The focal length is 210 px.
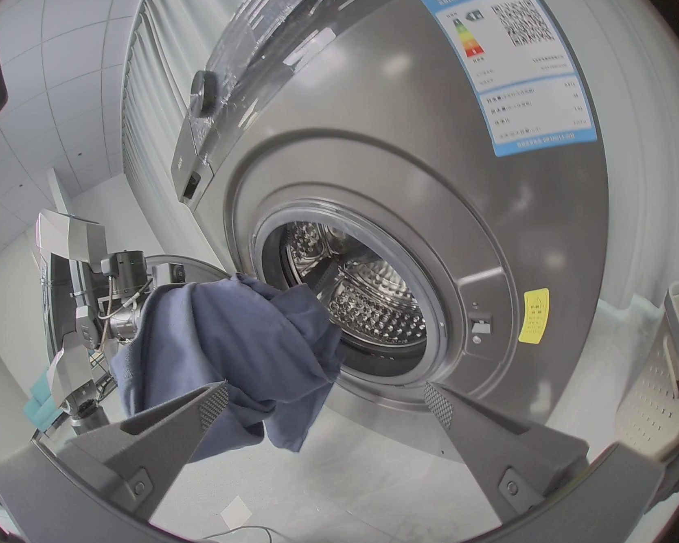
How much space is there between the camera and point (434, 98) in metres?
0.099

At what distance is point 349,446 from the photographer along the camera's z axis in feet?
1.631

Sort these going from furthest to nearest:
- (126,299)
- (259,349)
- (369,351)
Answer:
1. (369,351)
2. (126,299)
3. (259,349)

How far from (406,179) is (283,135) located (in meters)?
0.119

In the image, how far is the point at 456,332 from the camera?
19.3 centimetres

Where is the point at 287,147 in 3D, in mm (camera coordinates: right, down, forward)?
(-49, -120, 183)

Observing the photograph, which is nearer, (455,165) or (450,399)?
(450,399)

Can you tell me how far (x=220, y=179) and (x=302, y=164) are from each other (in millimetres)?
156

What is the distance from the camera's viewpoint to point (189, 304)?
153mm

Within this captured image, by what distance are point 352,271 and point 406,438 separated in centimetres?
47.6

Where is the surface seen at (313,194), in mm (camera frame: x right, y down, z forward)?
(-26, -78, 206)

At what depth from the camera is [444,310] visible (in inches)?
7.37

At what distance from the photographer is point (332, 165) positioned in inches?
6.85

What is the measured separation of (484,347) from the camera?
0.179 m

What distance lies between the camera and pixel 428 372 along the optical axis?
0.801 ft

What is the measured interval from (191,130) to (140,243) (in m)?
4.160

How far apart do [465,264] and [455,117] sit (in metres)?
0.105

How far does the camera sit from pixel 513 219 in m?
0.113

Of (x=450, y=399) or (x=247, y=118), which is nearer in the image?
(x=450, y=399)

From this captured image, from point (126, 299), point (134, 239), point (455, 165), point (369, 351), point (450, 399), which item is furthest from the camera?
point (134, 239)

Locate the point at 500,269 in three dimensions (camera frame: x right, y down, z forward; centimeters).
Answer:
(11.9, -0.2, 13.6)

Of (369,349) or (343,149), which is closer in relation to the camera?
(343,149)

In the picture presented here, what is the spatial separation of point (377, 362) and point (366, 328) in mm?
106
